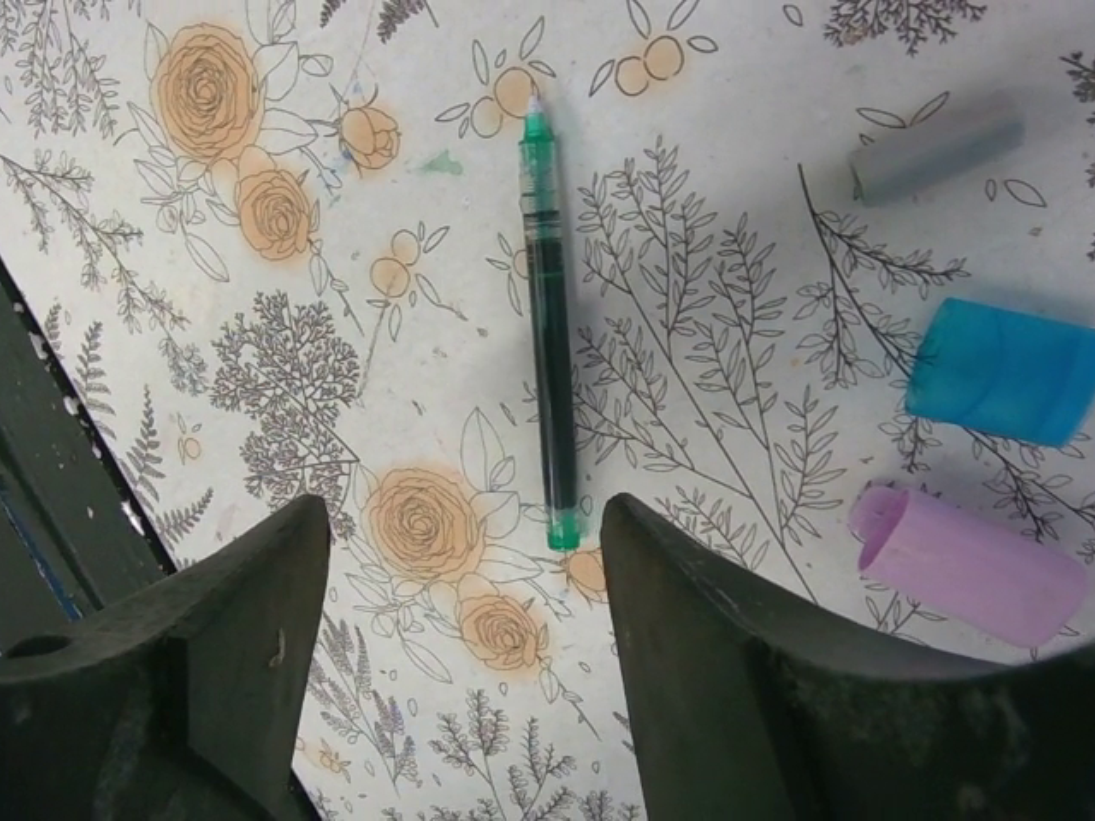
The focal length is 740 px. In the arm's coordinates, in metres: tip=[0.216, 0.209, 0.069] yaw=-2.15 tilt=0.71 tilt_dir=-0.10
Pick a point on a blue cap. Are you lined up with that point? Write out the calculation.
Blue cap: pixel (1012, 366)
Where the gripper would land if it went straight down: (545, 434)
Error right in the image ≈ 0.101 m
Error up in the image ≈ 0.026 m
Image right, in the arm's axes = (cos(yaw), sin(yaw)) = (cos(-2.15), sin(-2.15)) = (-0.547, -0.837)
Image up, in the arm's axes = (-sin(yaw), cos(yaw)) = (0.837, -0.547)
Move = error right · image right + error up · image up = 0.101 · (-0.547, -0.837) + 0.026 · (0.837, -0.547) = (-0.033, -0.099) m
New position = tip + move = (0.216, 0.209) + (-0.033, -0.099) = (0.183, 0.110) m
Distance to move = √((-0.033)² + (-0.099)²) = 0.104 m
Lined up (within 0.02 m)? 0.104 ≥ 0.02, so no
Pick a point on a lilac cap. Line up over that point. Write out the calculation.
Lilac cap: pixel (986, 577)
Where the gripper would land if it went straight down: (545, 434)
Error right in the image ≈ 0.103 m
Error up in the image ≈ -0.021 m
Image right, in the arm's axes = (cos(yaw), sin(yaw)) = (cos(-2.15), sin(-2.15)) = (-0.547, -0.837)
Image up, in the arm's axes = (-sin(yaw), cos(yaw)) = (0.837, -0.547)
Move = error right · image right + error up · image up = 0.103 · (-0.547, -0.837) + (-0.021) · (0.837, -0.547) = (-0.074, -0.075) m
New position = tip + move = (0.216, 0.209) + (-0.074, -0.075) = (0.142, 0.134) m
Distance to move = √((-0.074)² + (-0.075)²) = 0.105 m
Lined up before the move (within 0.02 m)? 0.105 ≥ 0.02, so no
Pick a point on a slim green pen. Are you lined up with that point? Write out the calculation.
Slim green pen: pixel (538, 144)
Where the gripper would land if it went straight down: (545, 434)
Error right in the image ≈ -0.003 m
Error up in the image ≈ 0.074 m
Image right, in the arm's axes = (cos(yaw), sin(yaw)) = (cos(-2.15), sin(-2.15)) = (-0.547, -0.837)
Image up, in the arm's axes = (-sin(yaw), cos(yaw)) = (0.837, -0.547)
Move = error right · image right + error up · image up = -0.003 · (-0.547, -0.837) + 0.074 · (0.837, -0.547) = (0.064, -0.038) m
New position = tip + move = (0.216, 0.209) + (0.064, -0.038) = (0.280, 0.171) m
Distance to move = √(0.064² + (-0.038)²) = 0.074 m
Lined up (within 0.02 m)? 0.074 ≥ 0.02, so no
